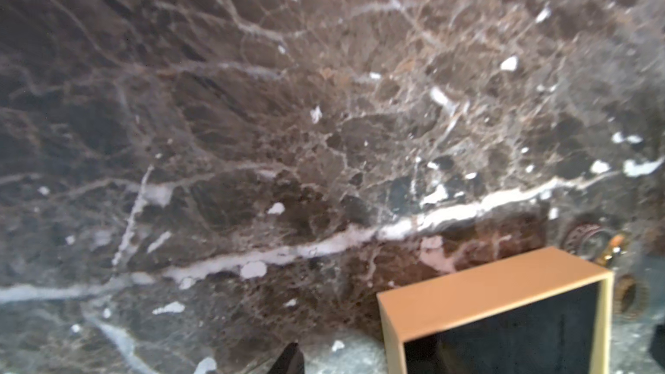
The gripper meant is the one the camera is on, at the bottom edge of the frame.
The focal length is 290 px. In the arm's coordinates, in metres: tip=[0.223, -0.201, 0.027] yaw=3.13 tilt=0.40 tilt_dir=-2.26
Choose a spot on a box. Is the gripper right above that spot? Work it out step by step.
Box: at (492, 283)
Going straight down, the gripper lands at: (356, 329)
Offset right in the picture ≈ 0.045 m
Offset up in the picture ≈ 0.020 m
Picture right, in the arm's axes = (cos(yaw), sin(yaw)) = (cos(3.13), sin(3.13)) = (-1.000, 0.012)
Picture up, in the arm's axes = (-sin(yaw), cos(yaw)) = (-0.012, -1.000)
Move = offset right × picture right + offset up × picture up = 0.045 × (-1.000, 0.012) + 0.020 × (-0.012, -1.000) = (-0.045, -0.019) m
Goal = tip + move = (0.223, -0.201) + (-0.045, -0.019) = (0.178, -0.220) m
Distance to move = √((-0.045)² + (-0.019)²) = 0.049 m
Lined up (within 0.02 m)? 0.049 ≥ 0.02, so no
